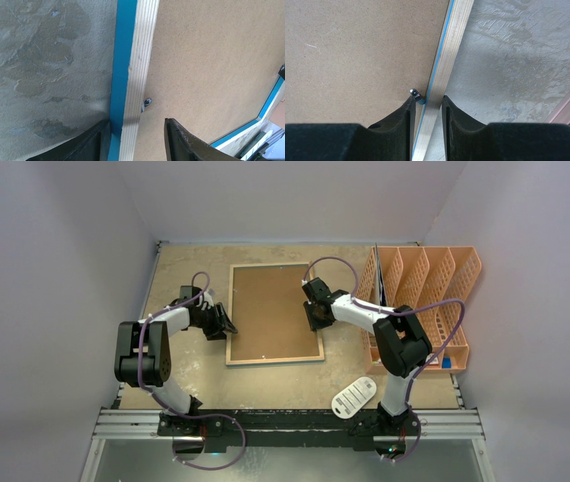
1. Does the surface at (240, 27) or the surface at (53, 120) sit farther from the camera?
the surface at (240, 27)
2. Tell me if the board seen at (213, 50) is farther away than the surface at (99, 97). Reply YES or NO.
YES
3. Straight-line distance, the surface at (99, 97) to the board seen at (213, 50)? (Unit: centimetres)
approximately 11.6cm
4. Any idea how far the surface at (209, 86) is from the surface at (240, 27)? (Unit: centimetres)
approximately 6.6cm
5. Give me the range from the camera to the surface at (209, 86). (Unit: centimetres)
approximately 20.5cm
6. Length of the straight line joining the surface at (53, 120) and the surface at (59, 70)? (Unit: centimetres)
approximately 3.5cm
